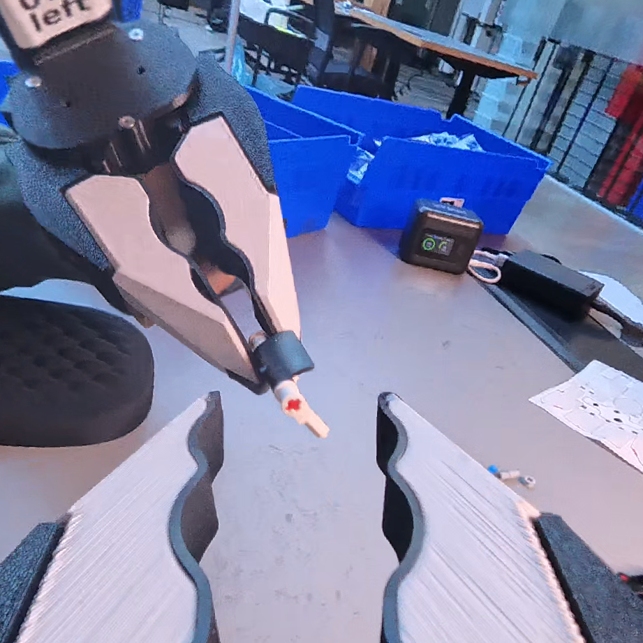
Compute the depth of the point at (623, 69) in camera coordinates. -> About 513.0 centimeters
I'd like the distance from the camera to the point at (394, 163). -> About 69.4 centimeters
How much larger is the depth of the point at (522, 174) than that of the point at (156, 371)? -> About 43.0 centimeters
